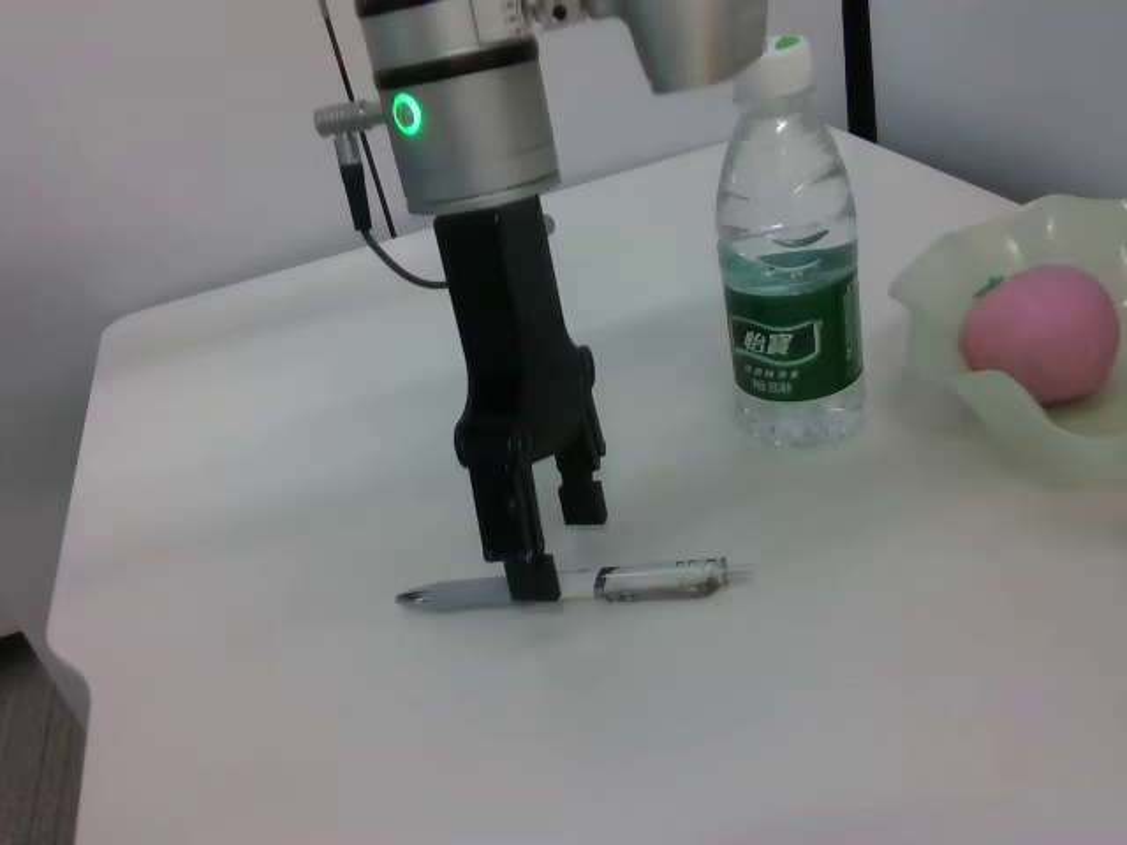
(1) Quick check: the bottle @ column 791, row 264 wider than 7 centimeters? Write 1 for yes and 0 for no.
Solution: 0
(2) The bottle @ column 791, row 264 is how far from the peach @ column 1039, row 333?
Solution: 11.2 centimeters
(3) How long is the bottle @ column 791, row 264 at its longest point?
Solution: 17.8 centimeters
